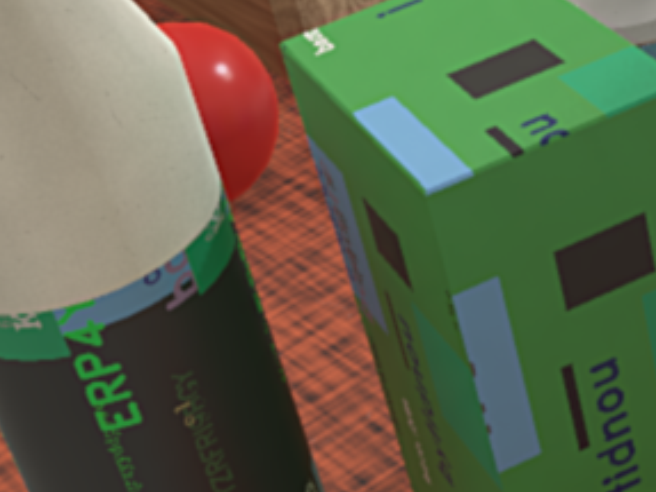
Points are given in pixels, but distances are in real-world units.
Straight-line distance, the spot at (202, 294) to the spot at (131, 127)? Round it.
5 centimeters
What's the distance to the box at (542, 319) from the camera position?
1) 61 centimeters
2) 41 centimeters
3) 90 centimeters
2
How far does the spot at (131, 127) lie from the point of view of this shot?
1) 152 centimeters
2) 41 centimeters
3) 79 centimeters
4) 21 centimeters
2
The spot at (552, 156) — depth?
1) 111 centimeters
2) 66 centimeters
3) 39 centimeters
3
